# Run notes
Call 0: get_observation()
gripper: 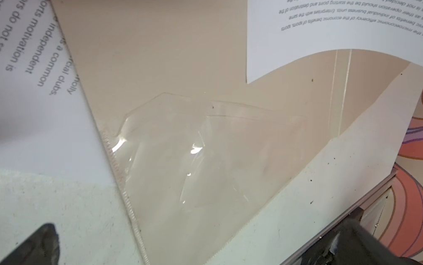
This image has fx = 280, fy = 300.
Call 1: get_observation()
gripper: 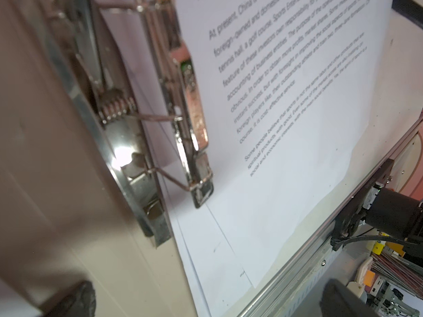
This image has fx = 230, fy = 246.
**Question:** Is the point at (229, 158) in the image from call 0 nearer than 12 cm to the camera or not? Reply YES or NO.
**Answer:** NO

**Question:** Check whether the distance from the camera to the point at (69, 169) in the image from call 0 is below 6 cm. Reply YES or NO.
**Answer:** NO

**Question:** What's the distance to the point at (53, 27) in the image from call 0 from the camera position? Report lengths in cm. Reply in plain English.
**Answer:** Maybe 10.5 cm.

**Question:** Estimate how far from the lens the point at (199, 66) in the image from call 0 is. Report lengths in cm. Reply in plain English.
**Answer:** 16.4 cm.

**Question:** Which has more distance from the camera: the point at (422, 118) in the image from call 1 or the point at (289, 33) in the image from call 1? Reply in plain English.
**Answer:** That would be the point at (422, 118) in the image from call 1.

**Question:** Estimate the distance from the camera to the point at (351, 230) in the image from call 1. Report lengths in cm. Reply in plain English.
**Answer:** It's roughly 35.0 cm from the lens.

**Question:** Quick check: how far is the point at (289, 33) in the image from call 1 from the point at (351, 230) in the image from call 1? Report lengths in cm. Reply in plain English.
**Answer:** Best guess: 32.7 cm.

